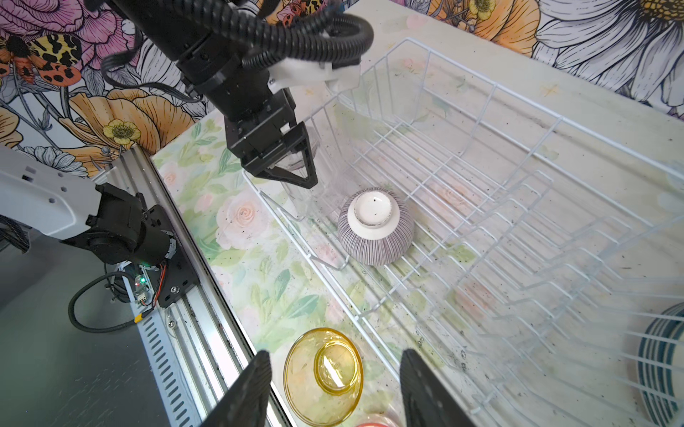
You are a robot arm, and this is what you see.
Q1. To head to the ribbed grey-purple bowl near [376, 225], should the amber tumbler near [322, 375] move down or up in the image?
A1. up

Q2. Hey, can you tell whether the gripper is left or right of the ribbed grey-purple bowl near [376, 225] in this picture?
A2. left

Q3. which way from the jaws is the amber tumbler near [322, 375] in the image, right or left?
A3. left

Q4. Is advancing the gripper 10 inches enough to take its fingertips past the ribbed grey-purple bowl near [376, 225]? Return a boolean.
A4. true

